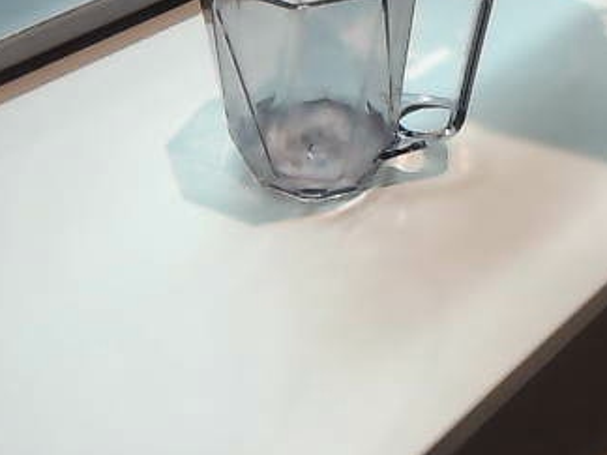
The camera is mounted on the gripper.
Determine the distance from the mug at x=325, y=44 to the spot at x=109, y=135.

13.4 centimetres

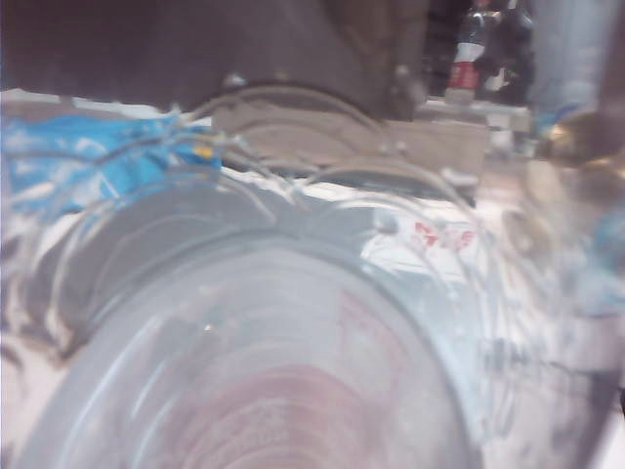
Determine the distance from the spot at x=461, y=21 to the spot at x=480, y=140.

13.5 centimetres

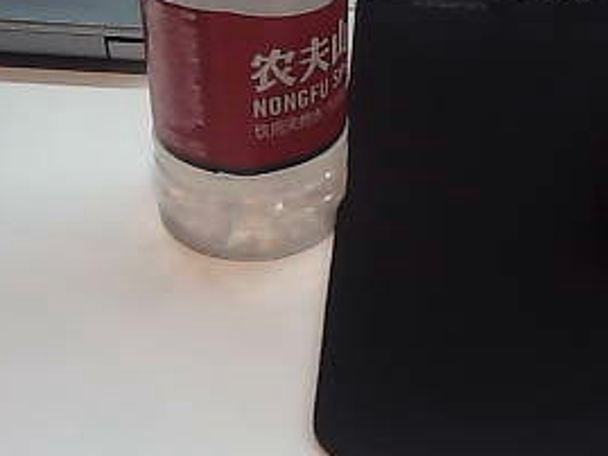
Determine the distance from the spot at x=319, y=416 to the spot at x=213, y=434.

2.9 centimetres

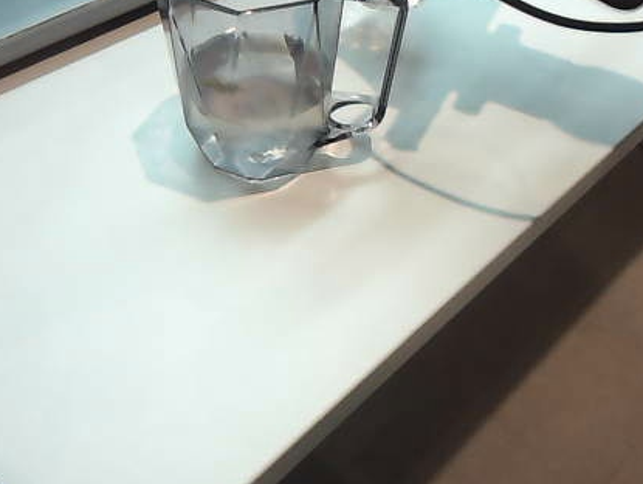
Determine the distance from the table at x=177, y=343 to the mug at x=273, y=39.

13.1 centimetres

